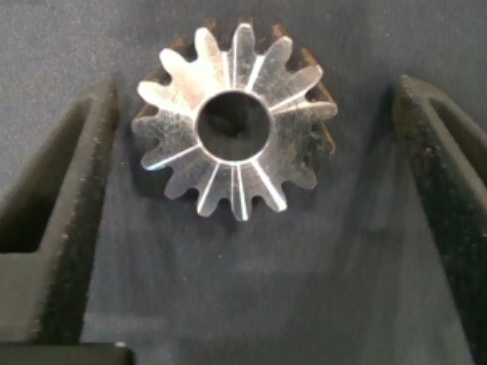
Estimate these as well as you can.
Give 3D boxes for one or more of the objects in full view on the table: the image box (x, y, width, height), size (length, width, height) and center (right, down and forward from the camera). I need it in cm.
1. small metal gear: [132, 23, 206, 199]; [4.1, 4.0, 2.3]; [-0.2, -1.6, 12.1] cm

